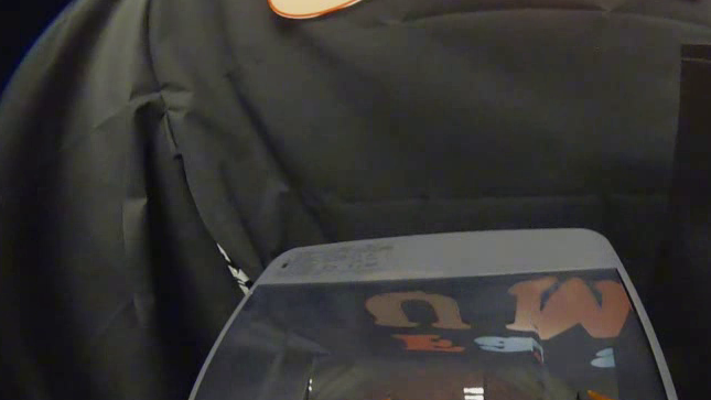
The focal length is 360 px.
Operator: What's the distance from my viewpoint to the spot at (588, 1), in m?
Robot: roughly 0.420 metres
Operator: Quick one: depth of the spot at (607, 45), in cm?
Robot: roughly 43.7 centimetres
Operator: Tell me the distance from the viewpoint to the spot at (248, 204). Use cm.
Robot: roughly 86.1 centimetres
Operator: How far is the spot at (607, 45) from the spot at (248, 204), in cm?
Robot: roughly 82.4 centimetres
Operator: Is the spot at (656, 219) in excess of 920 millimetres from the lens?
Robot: no
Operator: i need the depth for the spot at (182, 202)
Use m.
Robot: roughly 0.802 metres
